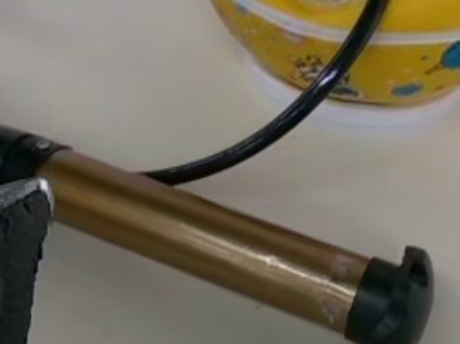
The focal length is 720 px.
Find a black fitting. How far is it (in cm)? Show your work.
Location: (394, 297)
Edge pixels: (356, 298), (425, 323)
Size in the image = √((425 − 356)² + (323 − 298)²) = 73 px
Physical size ≈ 2.3 cm
Distance = focal length × physical size / size in the image = 720 × 2.3 / 73 = 22.7 cm
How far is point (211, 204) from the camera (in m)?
0.263
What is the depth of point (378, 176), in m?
0.322
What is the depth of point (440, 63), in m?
0.289
